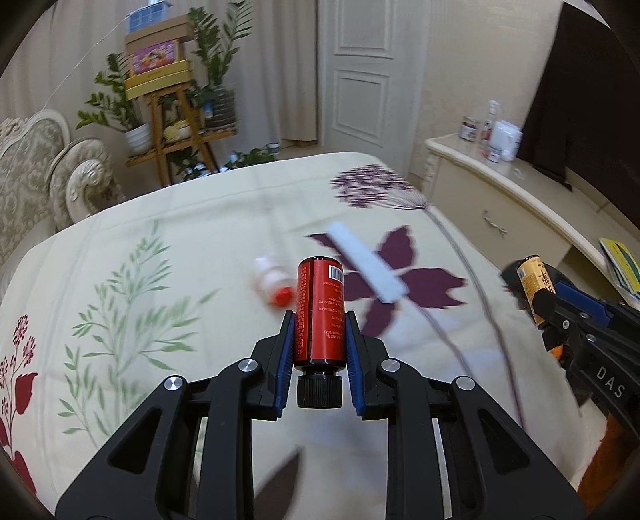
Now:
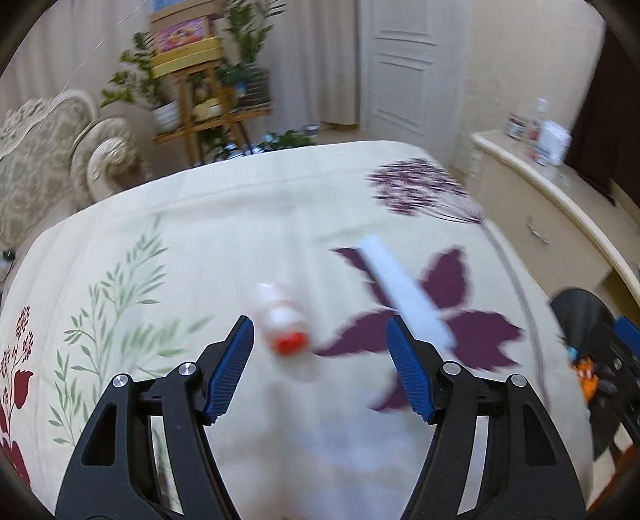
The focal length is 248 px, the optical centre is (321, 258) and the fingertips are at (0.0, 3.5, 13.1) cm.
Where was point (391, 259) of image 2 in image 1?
[353, 237]
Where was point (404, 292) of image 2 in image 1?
[364, 259]
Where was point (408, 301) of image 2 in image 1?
[368, 265]
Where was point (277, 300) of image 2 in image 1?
[271, 265]
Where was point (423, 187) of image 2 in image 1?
[375, 186]
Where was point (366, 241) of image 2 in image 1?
[332, 227]
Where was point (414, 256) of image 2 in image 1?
[371, 235]
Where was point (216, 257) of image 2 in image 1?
[214, 248]
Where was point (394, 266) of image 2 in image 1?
[356, 242]
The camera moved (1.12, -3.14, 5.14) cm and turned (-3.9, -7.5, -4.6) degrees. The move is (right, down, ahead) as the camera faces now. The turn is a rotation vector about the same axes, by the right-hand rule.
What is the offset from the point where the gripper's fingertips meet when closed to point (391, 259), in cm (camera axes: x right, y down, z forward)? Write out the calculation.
Match in image 1: (353, 237)
Lens distortion: small
Corrected for the turn = (353, 237) rotated by (3.9, 7.5, 4.6) degrees = (389, 223)
Shift in y = 223 − 259 = -36 px
Pixels from centre = 223 − 258 = -35 px
Depth = (focal length × move down − pixels from centre × move ahead) ÷ shift = (248 × (-3.14) − (-35) × 5.14) ÷ (-36) = (-778.72 − (-179.9)) ÷ (-36) = -598.82 ÷ (-36) = 16.6 cm
Right of the camera = (x − centre x) × depth ÷ focal length = (391 − 321) × 16.6 ÷ 248 = 4.7 cm
Down from the camera = (y − centre y) × depth ÷ focal length = (259 − 258) × 16.6 ÷ 248 = 0.1 cm
From the fingertips = (right, down, depth) − fingertips = (4.7, 0.1, 16.6) − (0.0, 3.5, 13.1) = (4.7, -3.4, 3.5) cm
Between the fingers? no
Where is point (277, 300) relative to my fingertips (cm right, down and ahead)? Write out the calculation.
Match in image 1: (271, 265)
Lens distortion: small
Corrected for the turn = (271, 265) rotated by (3.9, 7.5, 4.6) degrees = (304, 245)
Shift in y = 245 − 300 = -55 px
Pixels from centre = 245 − 258 = -13 px
Depth = (focal length × move down − pixels from centre × move ahead) ÷ shift = (248 × (-3.14) − (-13) × 5.14) ÷ (-55) = (-778.72 − (-66.82)) ÷ (-55) = -711.9 ÷ (-55) = 12.9 cm
Right of the camera = (x − centre x) × depth ÷ focal length = (277 − 321) × 12.9 ÷ 248 = -2.3 cm
Down from the camera = (y − centre y) × depth ÷ focal length = (300 − 258) × 12.9 ÷ 248 = 2.2 cm
From the fingertips = (right, down, depth) − fingertips = (-2.3, 2.2, 12.9) − (0.0, 3.5, 13.1) = (-2.3, -1.3, -0.2) cm
Between the fingers? maybe
